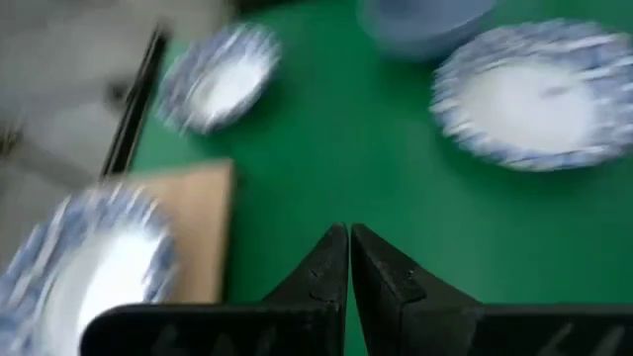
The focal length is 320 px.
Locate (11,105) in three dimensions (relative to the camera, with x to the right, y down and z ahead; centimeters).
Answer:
(-233.7, -57.9, 240.9)

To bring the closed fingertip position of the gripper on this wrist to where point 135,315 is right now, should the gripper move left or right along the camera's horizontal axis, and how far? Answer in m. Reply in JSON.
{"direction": "left", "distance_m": 0.031}

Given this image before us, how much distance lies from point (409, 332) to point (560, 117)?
0.374 meters

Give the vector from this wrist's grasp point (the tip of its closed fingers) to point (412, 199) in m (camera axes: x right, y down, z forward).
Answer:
(0.088, 0.000, 0.226)

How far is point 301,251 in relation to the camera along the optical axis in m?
0.342

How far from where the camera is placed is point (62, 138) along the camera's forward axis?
2052mm

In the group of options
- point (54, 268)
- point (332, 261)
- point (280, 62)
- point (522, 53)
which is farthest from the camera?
point (280, 62)

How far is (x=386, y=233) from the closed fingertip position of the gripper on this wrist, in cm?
22.7

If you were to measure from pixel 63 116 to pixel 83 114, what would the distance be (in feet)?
0.582

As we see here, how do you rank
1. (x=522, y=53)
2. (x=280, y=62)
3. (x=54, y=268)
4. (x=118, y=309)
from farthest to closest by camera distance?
(x=280, y=62)
(x=522, y=53)
(x=54, y=268)
(x=118, y=309)

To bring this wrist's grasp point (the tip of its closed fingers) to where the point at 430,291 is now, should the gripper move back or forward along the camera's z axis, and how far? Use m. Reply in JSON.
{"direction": "back", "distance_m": 0.047}

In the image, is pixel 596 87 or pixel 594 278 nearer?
pixel 594 278

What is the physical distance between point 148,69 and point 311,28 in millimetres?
289

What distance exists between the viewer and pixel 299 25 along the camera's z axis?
0.518m

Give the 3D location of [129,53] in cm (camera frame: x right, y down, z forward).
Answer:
(-139.3, -93.5, 232.3)

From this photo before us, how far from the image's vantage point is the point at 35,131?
2.178 meters

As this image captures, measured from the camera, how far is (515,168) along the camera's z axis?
322mm

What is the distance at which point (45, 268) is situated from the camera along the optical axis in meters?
0.298

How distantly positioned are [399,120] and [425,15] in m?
0.163

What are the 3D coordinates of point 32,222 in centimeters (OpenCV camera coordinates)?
(-160.1, 22.6, 176.7)

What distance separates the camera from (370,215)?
0.340 metres

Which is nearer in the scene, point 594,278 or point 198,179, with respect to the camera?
point 594,278

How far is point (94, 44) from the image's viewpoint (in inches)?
98.80

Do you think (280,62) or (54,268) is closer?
(54,268)

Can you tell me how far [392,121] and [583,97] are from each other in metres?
0.198

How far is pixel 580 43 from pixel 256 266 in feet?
1.367

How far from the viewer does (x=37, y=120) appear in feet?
7.331
